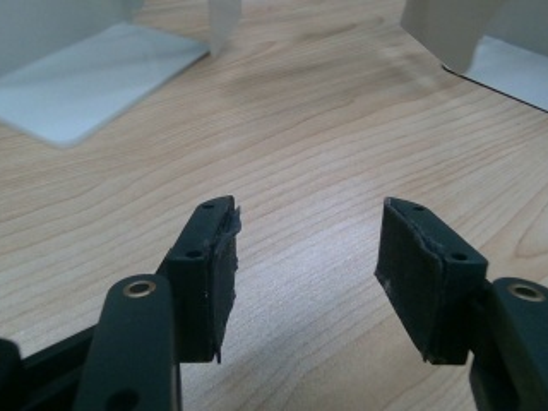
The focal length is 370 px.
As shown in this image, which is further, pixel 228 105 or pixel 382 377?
pixel 228 105

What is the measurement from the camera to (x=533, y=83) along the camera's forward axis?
0.885 ft

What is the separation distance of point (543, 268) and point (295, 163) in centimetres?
11.8

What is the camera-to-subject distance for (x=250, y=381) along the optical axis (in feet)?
0.385

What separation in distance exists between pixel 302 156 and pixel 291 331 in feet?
0.313

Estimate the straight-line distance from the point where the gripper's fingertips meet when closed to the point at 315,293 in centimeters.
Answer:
3.8

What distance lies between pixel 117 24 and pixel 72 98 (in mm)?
108

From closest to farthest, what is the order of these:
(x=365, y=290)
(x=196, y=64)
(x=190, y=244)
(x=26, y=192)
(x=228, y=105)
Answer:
(x=190, y=244) < (x=365, y=290) < (x=26, y=192) < (x=228, y=105) < (x=196, y=64)

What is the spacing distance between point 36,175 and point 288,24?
232 mm

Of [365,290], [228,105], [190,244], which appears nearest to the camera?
[190,244]

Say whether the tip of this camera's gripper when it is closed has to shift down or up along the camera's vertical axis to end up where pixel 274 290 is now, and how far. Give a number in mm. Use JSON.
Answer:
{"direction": "down", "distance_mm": 24}

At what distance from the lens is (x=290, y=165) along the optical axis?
190 millimetres

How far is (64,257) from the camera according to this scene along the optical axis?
0.144 metres

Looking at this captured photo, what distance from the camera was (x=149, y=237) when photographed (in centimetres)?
15.3

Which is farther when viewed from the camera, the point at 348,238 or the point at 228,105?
the point at 228,105

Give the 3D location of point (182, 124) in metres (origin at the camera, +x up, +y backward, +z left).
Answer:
(0.045, -0.207, 0.051)

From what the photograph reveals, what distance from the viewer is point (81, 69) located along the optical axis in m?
0.240

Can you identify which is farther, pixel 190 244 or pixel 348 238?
pixel 348 238

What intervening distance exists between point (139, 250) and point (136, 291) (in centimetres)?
8.6

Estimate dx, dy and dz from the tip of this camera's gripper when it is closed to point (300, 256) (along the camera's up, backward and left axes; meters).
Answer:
(-0.013, -0.038, -0.002)

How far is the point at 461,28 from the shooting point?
0.821 ft

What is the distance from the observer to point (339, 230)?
16.2cm

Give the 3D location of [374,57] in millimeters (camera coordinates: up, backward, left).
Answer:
(112, -281, -76)

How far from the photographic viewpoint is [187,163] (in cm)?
18.5

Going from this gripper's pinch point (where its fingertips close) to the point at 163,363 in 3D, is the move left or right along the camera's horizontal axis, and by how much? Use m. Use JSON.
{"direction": "left", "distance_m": 0.024}

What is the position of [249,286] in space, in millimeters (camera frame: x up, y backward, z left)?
(-31, -141, 9)

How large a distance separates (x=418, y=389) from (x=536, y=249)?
0.090 m
